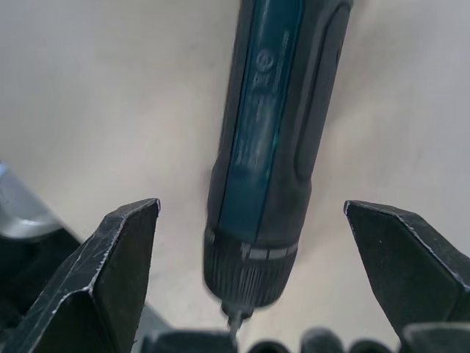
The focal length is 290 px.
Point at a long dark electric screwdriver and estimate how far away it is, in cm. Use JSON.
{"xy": [289, 40], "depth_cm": 8.3}
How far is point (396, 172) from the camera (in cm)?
12.3
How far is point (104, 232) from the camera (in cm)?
7.1
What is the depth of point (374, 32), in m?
0.107
